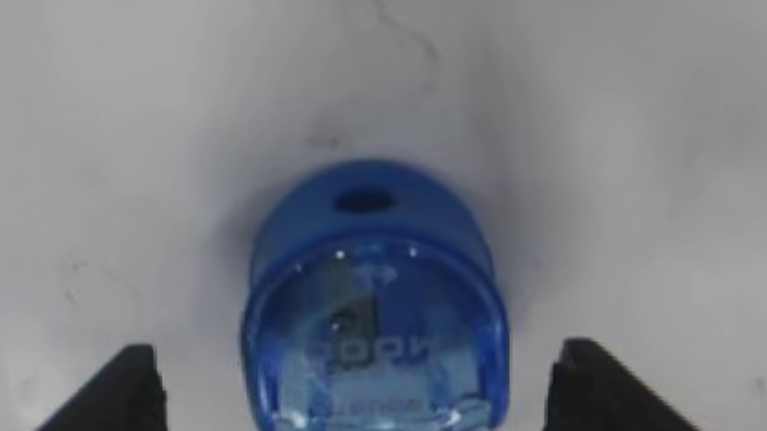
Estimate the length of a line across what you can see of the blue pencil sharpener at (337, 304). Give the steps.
Physical span ≈ 3.4 cm
Opposite edges: (245, 304), (504, 304)
Span in pixels = 504 − 245 = 259 px
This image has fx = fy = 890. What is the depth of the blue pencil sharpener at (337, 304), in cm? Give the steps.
Depth = focal length × physical span / span in pixels = 890 × 3.4 / 259 = 11.7 cm
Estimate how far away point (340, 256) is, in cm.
11.0
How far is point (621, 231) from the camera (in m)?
0.13
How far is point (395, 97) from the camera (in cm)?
12.1
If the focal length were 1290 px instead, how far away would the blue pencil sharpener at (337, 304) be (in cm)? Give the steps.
Depth = focal length × physical span / span in pixels = 1290 × 3.4 / 259 = 16.9 cm
